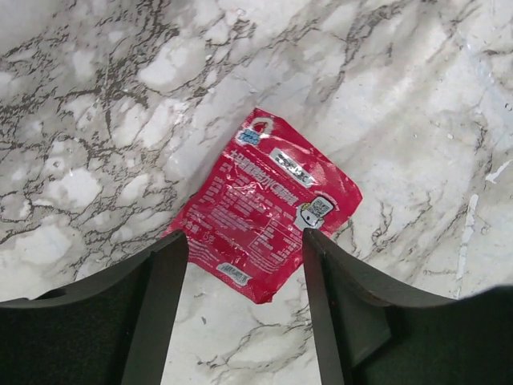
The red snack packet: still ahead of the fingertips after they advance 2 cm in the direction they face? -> yes
